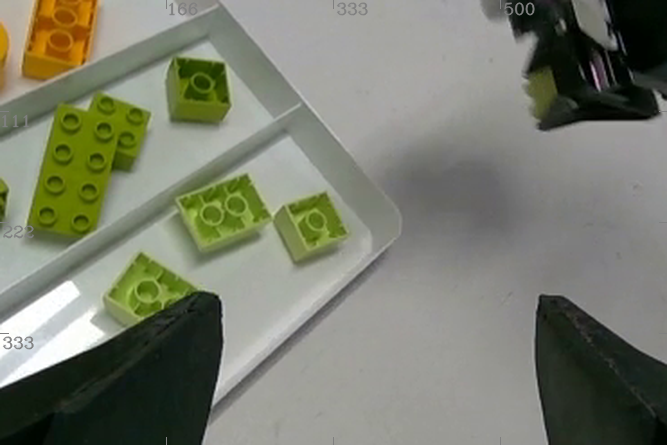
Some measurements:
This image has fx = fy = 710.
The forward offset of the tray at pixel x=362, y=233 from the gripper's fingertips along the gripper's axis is 0.211m.
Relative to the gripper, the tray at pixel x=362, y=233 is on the left.
